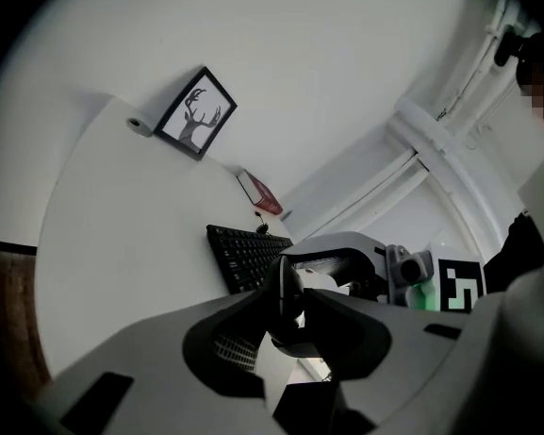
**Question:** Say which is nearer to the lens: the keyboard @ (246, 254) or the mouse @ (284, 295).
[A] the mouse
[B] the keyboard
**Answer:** A

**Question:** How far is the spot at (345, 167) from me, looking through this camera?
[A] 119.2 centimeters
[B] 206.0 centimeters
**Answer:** A

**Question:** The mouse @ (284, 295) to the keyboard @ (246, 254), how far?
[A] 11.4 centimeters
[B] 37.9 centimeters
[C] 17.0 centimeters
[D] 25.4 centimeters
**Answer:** C

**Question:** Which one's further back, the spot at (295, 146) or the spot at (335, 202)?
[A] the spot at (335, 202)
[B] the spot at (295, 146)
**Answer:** A

